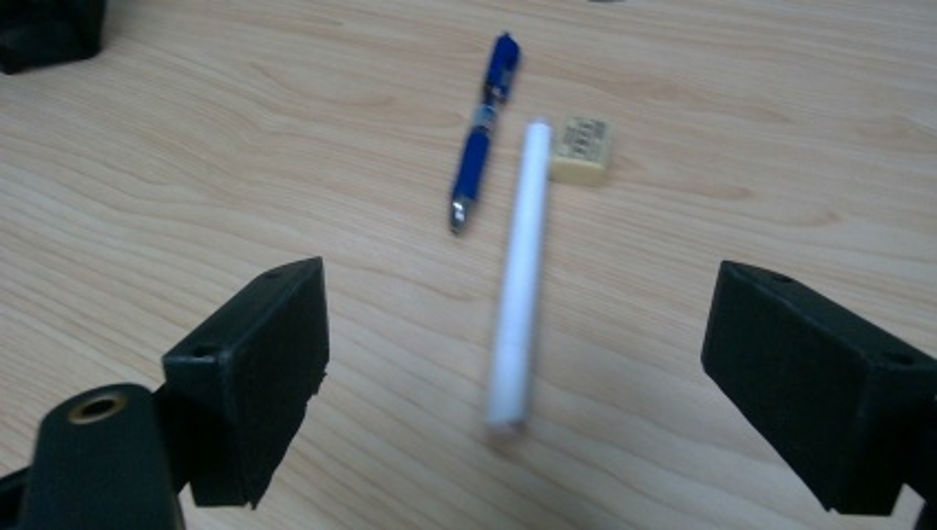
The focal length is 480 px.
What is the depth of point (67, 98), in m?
0.272
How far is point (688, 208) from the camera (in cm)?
20.0
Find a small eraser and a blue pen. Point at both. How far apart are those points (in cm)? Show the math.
Small eraser: pixel (584, 140), depth ≈ 20.8 cm
Blue pen: pixel (504, 54), depth ≈ 25.7 cm
Difference in the image plane ≈ 6.7 cm
Depth difference = 25.7 - 20.8 = 4.9 cm
Distance = sqrt(difference in the image plane^2 + depth difference^2) = sqrt(6.7^2 + 4.9^2) = 8.3 cm
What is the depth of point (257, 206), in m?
0.213
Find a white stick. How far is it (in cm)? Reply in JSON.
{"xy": [516, 334], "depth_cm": 15.7}
